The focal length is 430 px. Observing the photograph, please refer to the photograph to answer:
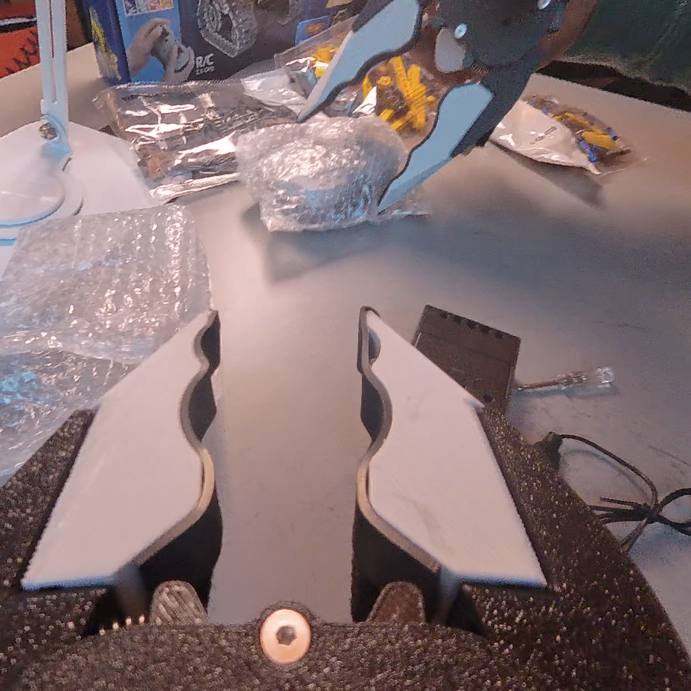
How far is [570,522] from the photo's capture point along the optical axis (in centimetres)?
7.4

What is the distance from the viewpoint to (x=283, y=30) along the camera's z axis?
512mm

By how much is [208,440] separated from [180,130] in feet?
0.95

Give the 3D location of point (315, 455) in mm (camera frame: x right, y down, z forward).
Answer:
(-18, 57, 218)

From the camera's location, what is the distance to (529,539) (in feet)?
0.23

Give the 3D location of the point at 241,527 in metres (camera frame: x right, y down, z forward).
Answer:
(-0.049, 0.083, 0.190)

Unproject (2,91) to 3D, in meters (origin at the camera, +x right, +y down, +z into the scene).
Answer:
(-0.336, -0.246, 0.395)

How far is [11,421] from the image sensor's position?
173mm

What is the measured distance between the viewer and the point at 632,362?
29.7 centimetres

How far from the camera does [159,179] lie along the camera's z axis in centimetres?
32.9

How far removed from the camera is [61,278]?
8.19 inches

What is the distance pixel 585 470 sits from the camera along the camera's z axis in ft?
0.79

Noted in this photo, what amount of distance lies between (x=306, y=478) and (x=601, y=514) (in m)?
0.14

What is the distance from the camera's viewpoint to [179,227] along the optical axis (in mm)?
245
